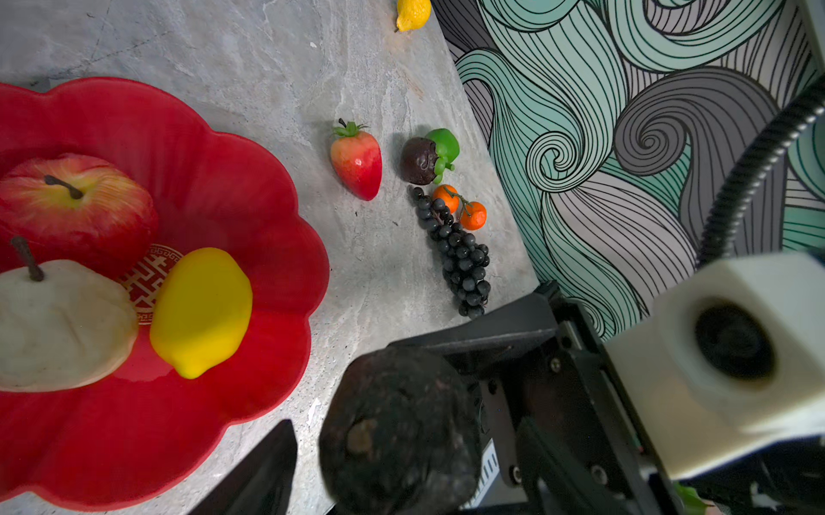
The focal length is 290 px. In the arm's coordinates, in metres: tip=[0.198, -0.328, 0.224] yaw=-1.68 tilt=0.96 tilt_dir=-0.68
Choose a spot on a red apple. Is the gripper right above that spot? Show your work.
Red apple: pixel (84, 215)
Going straight down, the gripper lands at: (404, 432)
Offset right in the image ≈ -0.116 m
Offset up in the image ≈ 0.095 m
Image right, in the arm's axes = (cos(yaw), sin(yaw)) = (cos(-1.68), sin(-1.68)) = (-0.109, -0.994)
Image up, in the arm's axes = (-sin(yaw), cos(yaw)) = (0.994, -0.109)
Move = offset right · image right + offset up · image up = -0.116 · (-0.109, -0.994) + 0.095 · (0.994, -0.109) = (0.107, 0.105) m
Target = tip + move = (0.198, -0.328) + (0.107, 0.105) = (0.305, -0.223) m
Length of the move = √(0.107² + 0.105²) = 0.150 m
Lined up (within 0.02 m)? 0.150 ≥ 0.02, so no
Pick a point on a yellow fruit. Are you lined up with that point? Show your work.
Yellow fruit: pixel (204, 295)
Going straight down, the gripper lands at: (404, 432)
Offset right in the image ≈ -0.053 m
Offset up in the image ≈ 0.061 m
Image right, in the arm's axes = (cos(yaw), sin(yaw)) = (cos(-1.68), sin(-1.68)) = (-0.109, -0.994)
Image up, in the arm's axes = (-sin(yaw), cos(yaw)) = (0.994, -0.109)
Move = offset right · image right + offset up · image up = -0.053 · (-0.109, -0.994) + 0.061 · (0.994, -0.109) = (0.066, 0.046) m
Target = tip + move = (0.198, -0.328) + (0.066, 0.046) = (0.264, -0.282) m
Length of the move = √(0.066² + 0.046²) = 0.080 m
Lined up (within 0.02 m)? 0.080 ≥ 0.02, so no
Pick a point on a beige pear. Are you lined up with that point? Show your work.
Beige pear: pixel (67, 312)
Going straight down, the gripper lands at: (404, 432)
Offset right in the image ≈ -0.109 m
Offset up in the image ≈ 0.043 m
Image right, in the arm's axes = (cos(yaw), sin(yaw)) = (cos(-1.68), sin(-1.68)) = (-0.109, -0.994)
Image up, in the arm's axes = (-sin(yaw), cos(yaw)) = (0.994, -0.109)
Move = offset right · image right + offset up · image up = -0.109 · (-0.109, -0.994) + 0.043 · (0.994, -0.109) = (0.055, 0.104) m
Target = tip + move = (0.198, -0.328) + (0.055, 0.104) = (0.253, -0.224) m
Length of the move = √(0.055² + 0.104²) = 0.118 m
Lined up (within 0.02 m)? 0.118 ≥ 0.02, so no
